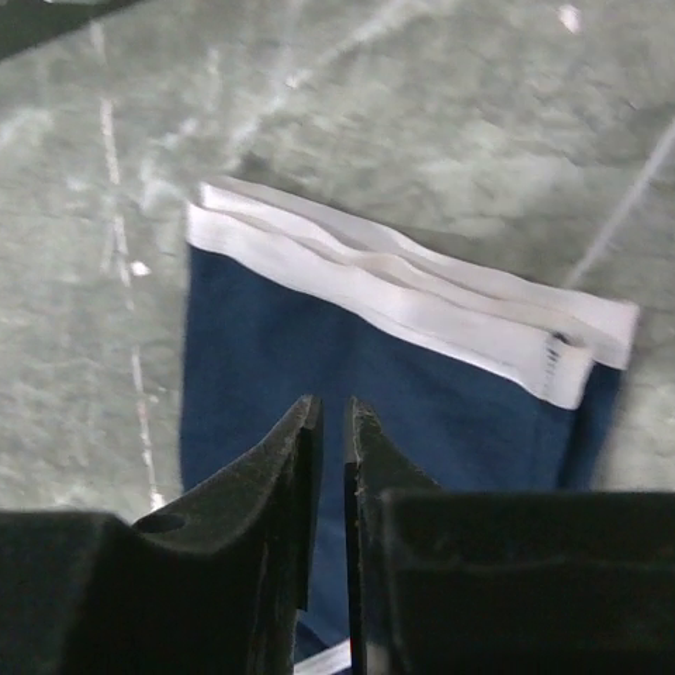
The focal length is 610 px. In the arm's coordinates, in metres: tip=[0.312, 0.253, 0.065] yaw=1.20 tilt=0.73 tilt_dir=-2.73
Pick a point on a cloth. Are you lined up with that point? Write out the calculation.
Cloth: at (336, 315)
Where the gripper would land if lowered straight down: (421, 349)
Error right in the picture ≈ -0.031 m
Error up in the picture ≈ 0.005 m
Picture right, in the arm's axes = (cos(yaw), sin(yaw)) = (cos(1.20), sin(1.20)) = (0.362, 0.932)
Picture up, in the arm's axes = (-sin(yaw), cos(yaw)) = (-0.932, 0.362)
Move = error right × picture right + error up × picture up = -0.031 × (0.362, 0.932) + 0.005 × (-0.932, 0.362) = (-0.016, -0.027) m
Goal = tip + move = (0.312, 0.253) + (-0.016, -0.027) = (0.296, 0.226) m
Length of the move = √((-0.016)² + (-0.027)²) = 0.031 m
Lined up (within 0.02 m)? 0.031 ≥ 0.02, so no
